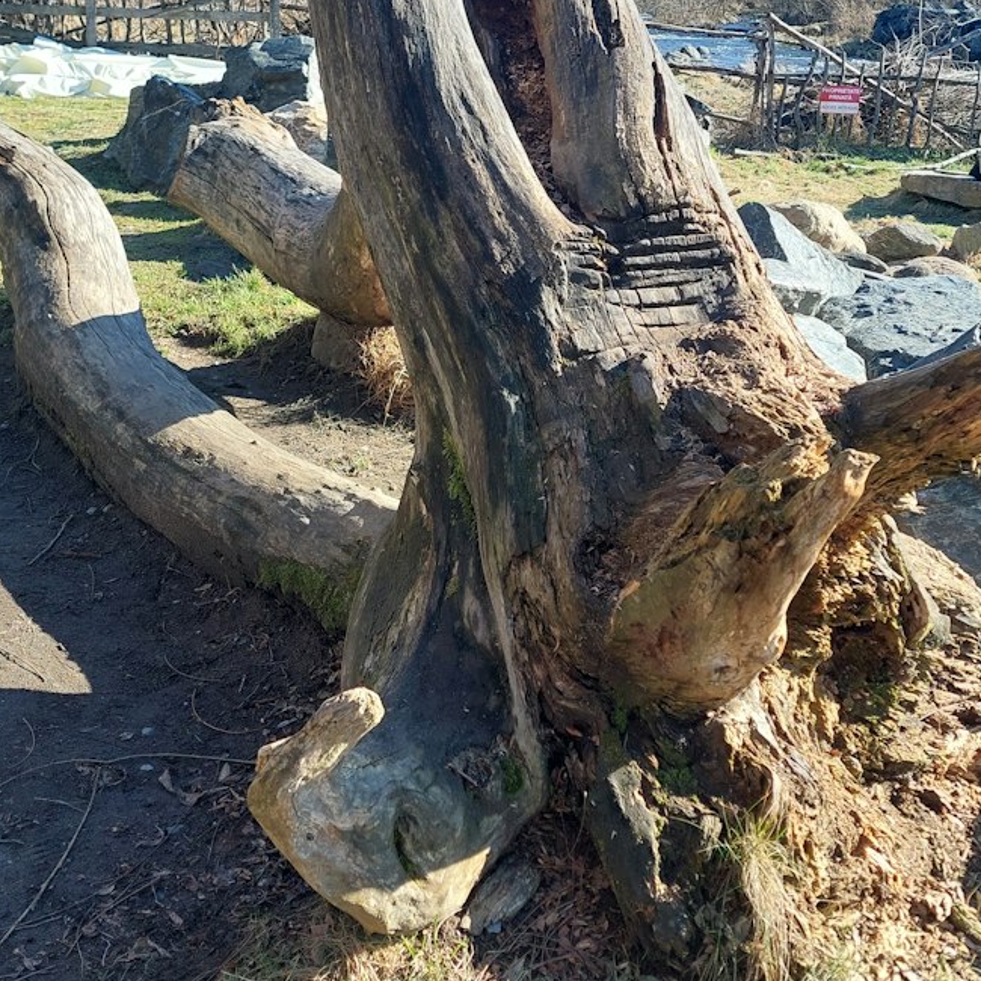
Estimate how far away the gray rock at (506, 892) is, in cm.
254.5
